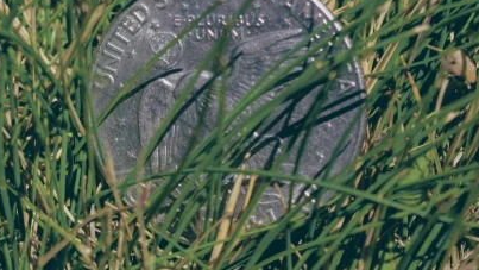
[INFO] the point at <239, 5> camera range: 73 millimetres
[INFO] the silver coin at <228, 83> camera range: 74 millimetres
[INFO] the point at <170, 54> camera range: 75 millimetres
[INFO] the point at <237, 0> camera range: 73 millimetres
